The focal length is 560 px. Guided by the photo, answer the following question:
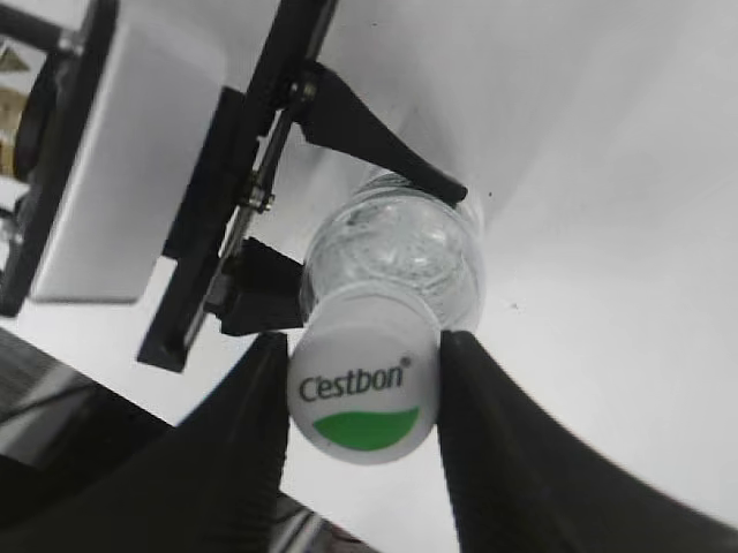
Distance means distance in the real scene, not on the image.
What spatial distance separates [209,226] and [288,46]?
6.4cm

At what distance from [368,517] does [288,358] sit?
25.2 cm

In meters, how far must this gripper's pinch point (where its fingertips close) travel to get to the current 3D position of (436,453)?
0.211

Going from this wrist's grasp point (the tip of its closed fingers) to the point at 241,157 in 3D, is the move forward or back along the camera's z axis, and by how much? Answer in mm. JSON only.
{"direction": "forward", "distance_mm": 58}

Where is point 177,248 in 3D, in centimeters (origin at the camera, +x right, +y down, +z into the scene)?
(-6.6, -0.2, 19.1)

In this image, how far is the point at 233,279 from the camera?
0.212 meters

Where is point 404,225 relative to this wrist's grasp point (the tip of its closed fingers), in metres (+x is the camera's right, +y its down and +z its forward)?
(0.011, -0.034, 0.045)

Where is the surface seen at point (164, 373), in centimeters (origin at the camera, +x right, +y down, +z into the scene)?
(-11.6, 6.7, 31.9)

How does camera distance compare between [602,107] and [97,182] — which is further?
[602,107]

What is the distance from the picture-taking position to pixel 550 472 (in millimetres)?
70

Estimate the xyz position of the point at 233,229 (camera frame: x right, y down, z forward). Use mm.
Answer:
(-51, -9, 210)

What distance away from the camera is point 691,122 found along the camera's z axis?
0.250 metres

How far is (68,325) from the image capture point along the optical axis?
1.050 feet

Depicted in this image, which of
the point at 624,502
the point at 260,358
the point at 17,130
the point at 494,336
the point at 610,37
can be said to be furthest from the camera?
the point at 494,336

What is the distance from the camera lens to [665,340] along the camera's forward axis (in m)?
0.278

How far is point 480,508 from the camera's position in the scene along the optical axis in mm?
87

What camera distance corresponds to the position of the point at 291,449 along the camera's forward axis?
0.323m

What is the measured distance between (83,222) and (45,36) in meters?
0.087

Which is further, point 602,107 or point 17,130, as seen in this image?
point 602,107

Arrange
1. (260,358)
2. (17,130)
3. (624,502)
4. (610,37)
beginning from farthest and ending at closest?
(610,37) → (17,130) → (260,358) → (624,502)

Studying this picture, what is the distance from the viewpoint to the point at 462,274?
168 millimetres

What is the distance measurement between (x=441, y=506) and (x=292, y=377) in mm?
247

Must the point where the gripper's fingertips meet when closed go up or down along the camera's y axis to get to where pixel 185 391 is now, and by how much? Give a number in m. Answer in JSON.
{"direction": "down", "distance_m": 0.051}

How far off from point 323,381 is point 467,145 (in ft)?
0.609

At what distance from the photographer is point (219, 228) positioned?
19.0 centimetres

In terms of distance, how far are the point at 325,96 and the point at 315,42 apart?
2.2 cm

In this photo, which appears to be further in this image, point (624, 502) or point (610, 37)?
point (610, 37)
